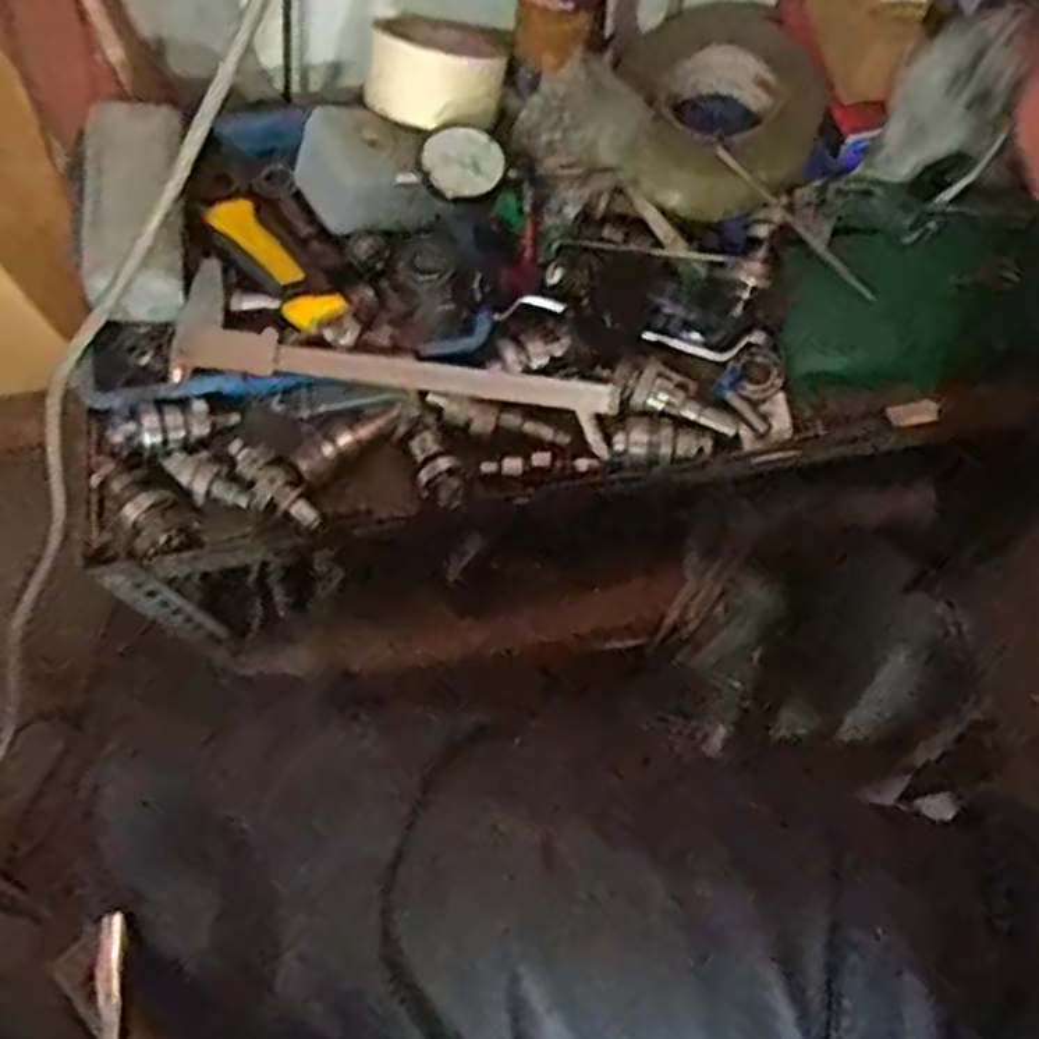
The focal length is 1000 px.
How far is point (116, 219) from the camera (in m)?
0.601
